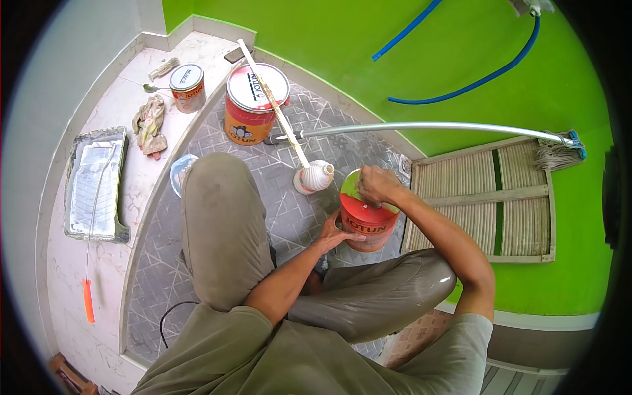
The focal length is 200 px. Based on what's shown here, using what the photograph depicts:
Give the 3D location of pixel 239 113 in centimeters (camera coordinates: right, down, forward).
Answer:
(-18.2, -21.9, 47.4)

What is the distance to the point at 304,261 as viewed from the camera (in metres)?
0.45

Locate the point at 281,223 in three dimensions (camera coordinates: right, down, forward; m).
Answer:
(-0.096, 0.087, 0.693)

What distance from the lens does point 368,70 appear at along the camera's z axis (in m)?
0.61

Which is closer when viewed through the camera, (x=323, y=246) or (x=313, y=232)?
(x=323, y=246)

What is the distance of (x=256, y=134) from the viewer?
614 mm

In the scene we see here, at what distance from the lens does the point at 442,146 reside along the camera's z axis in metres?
0.82

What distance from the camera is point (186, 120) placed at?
0.53 meters

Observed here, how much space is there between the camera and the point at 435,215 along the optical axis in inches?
12.76

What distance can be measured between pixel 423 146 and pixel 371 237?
650mm

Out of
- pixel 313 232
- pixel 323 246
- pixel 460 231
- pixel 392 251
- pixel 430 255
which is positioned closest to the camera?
pixel 460 231

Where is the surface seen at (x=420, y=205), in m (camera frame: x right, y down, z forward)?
(0.213, 0.014, 0.346)

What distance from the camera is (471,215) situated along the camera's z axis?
63.2 cm

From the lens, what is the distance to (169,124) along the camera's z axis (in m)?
0.51

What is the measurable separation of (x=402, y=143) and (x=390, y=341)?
105.2 cm

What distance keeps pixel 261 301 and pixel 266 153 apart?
52.4 centimetres

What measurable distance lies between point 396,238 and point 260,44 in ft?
3.47

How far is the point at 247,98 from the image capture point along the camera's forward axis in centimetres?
45.2

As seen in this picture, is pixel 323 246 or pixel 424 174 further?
pixel 424 174

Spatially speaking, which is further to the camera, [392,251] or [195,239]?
[392,251]

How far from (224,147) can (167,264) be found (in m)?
0.45

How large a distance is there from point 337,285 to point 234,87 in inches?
23.20

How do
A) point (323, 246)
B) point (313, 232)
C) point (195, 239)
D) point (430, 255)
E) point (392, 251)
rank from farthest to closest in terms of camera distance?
point (392, 251)
point (313, 232)
point (323, 246)
point (430, 255)
point (195, 239)
